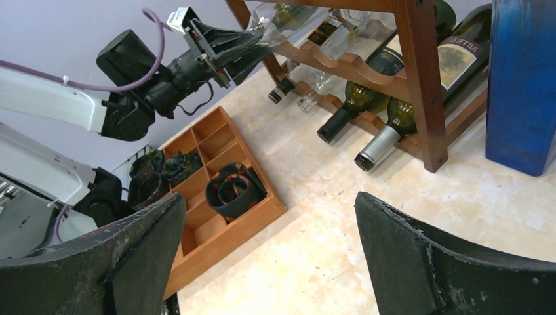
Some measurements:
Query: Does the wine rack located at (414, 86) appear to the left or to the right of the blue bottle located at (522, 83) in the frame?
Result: left
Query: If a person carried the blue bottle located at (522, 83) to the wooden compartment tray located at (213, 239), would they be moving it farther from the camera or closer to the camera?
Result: farther
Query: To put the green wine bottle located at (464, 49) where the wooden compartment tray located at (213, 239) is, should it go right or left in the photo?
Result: left
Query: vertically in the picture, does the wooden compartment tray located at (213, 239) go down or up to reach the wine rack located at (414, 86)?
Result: up
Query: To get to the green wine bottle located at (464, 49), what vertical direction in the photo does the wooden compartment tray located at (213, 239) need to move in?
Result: up
